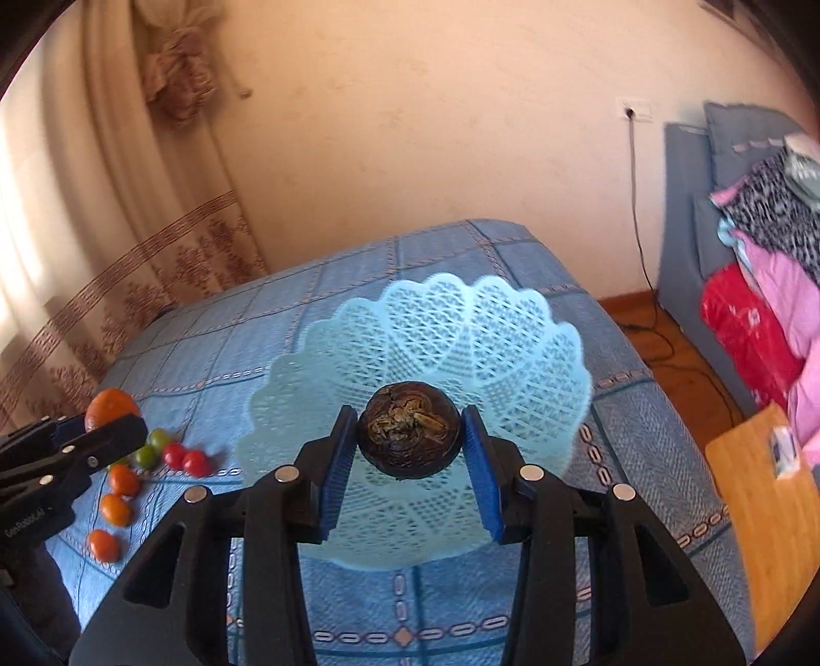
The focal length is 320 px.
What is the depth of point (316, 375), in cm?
24.8
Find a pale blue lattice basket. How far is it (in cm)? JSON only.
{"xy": [488, 343], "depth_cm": 22.5}
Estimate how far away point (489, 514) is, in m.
0.070
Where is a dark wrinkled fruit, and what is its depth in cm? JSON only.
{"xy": [408, 424], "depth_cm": 10.6}
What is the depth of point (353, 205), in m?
1.042
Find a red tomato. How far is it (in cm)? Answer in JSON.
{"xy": [198, 465], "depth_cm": 21.3}
